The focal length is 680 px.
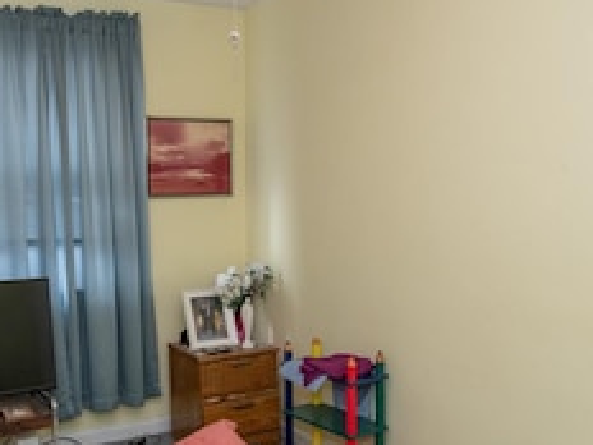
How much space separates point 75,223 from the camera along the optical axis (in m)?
3.60

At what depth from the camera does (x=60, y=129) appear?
11.6 feet

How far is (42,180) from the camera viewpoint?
346 cm

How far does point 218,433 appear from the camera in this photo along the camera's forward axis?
9.75 feet

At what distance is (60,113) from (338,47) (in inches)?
57.8

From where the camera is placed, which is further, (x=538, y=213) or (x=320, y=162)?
(x=320, y=162)

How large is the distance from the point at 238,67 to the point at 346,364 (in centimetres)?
197

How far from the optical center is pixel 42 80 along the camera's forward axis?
3481 millimetres

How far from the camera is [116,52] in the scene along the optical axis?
3706 millimetres

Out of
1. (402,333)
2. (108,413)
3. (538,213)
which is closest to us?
(538,213)

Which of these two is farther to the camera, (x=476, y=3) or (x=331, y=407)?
(x=331, y=407)

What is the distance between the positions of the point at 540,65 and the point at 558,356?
3.37 feet

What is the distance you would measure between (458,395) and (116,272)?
1.92 m

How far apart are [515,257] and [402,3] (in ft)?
3.97

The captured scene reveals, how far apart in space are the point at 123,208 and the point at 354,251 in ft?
4.25

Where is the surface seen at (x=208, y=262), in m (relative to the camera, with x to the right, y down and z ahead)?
(-0.56, 0.25, 4.11)

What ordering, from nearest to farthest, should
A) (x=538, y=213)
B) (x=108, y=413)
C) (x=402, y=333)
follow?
(x=538, y=213) < (x=402, y=333) < (x=108, y=413)

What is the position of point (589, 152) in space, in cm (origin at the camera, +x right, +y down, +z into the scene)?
(94, -22, 244)

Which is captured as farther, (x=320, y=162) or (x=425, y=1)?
(x=320, y=162)

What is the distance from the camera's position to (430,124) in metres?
3.00

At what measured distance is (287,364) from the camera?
3327 millimetres

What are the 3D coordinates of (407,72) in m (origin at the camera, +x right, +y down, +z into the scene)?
(0.45, -0.63, 3.10)

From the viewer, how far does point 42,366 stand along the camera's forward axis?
3090mm
